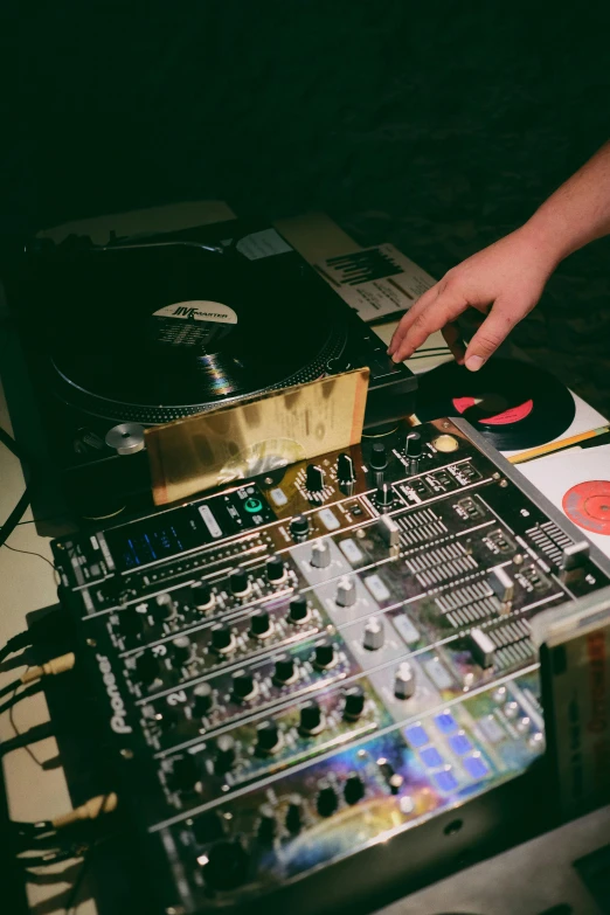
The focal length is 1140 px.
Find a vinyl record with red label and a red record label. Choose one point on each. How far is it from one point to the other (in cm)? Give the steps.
Vinyl record with red label: pixel (499, 402), depth ≈ 124.4 cm
Red record label: pixel (499, 416), depth ≈ 121.9 cm
Difference in the image plane ≈ 1.7 cm
Depth difference = 124.4 - 121.9 = 2.5 cm
Total distance = √(difference in the image plane² + depth difference²) = √(1.7² + 2.5²) = 3.0 cm
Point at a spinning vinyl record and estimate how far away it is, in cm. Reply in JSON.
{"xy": [180, 331], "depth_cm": 120.8}
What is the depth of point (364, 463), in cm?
105.5
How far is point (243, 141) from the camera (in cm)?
161.3
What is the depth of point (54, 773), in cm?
94.2
